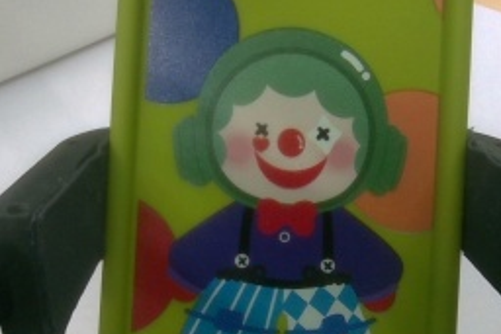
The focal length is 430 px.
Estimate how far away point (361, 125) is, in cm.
8.2
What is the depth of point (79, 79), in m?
0.32
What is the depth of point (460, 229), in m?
0.08
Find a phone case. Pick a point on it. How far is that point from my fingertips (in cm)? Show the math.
Where the fingertips would meet: pixel (275, 145), depth ≈ 11.2 cm
Phone case: pixel (290, 122), depth ≈ 8.2 cm
Forward = object depth - fingertip depth = 8.2 - 11.2 = -3.0 cm
Right of the fingertips ≈ 0.0 cm
Down from the fingertips ≈ -0.6 cm
Total distance = √(forward² + right² + down²) = √((-3.0)² + 0.0² + (-0.6)²) = 3.1 cm
